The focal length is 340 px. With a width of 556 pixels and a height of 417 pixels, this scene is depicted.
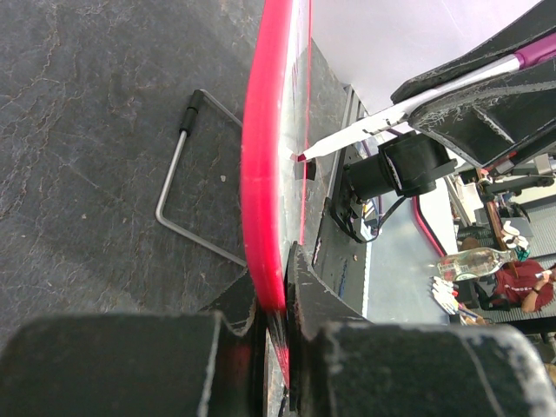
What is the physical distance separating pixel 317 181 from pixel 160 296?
29.8cm

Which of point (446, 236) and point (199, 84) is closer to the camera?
point (199, 84)

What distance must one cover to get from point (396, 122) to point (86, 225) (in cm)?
19.2

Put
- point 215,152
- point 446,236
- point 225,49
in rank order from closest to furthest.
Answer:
point 215,152 → point 225,49 → point 446,236

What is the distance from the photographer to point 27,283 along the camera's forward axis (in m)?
0.176

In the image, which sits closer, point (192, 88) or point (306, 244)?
point (192, 88)

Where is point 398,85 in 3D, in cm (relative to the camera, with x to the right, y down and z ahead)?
(25.1, -27.0, 74.0)

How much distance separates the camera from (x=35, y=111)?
0.676 feet

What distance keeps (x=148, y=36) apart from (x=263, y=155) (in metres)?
0.307

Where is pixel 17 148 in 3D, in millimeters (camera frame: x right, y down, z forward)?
(-152, -34, 192)

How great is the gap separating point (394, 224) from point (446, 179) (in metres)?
0.752

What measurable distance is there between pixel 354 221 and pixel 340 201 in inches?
1.62

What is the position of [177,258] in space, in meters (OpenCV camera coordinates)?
(-0.080, 0.037, 0.256)

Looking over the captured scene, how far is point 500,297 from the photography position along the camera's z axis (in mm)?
3428

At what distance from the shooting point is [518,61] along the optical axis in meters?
0.175

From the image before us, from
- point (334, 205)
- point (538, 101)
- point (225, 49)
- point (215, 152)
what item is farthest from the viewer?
point (334, 205)

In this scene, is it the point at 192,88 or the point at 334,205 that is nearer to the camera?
the point at 192,88

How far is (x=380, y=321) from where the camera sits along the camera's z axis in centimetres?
50.3

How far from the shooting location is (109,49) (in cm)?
26.4

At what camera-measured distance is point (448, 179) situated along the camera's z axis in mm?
1322

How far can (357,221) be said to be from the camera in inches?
20.62

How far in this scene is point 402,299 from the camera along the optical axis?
0.602m

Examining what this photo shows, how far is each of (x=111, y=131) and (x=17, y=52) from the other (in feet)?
0.221
